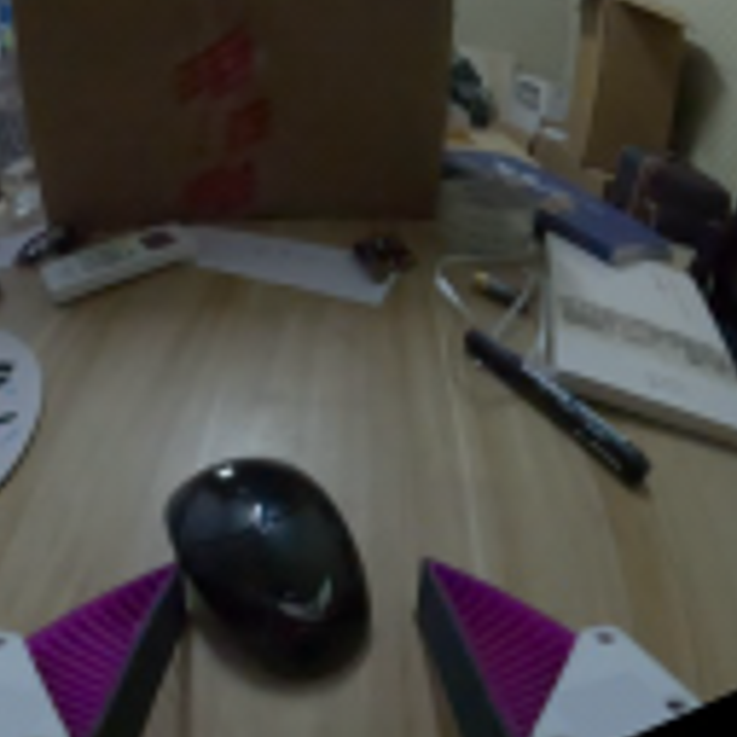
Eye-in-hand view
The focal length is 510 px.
**Relative to the camera, is pixel [664, 687] nearer than pixel [548, 147]?**
yep

**Would you say pixel [571, 327] sits under 60 cm away from the camera?**
yep

**Pixel [664, 687] from pixel [43, 397], distance? I need it in cm. Tell me briefly.**
Approximately 33.1 cm.

**Which of pixel [43, 397] or pixel [8, 165] is the shorter distance from the camera? Tell me briefly.**
Pixel [43, 397], it seems.

**the depth at pixel [414, 124]? I need it in cm. Tell me briefly.**
Roughly 45.1 cm.

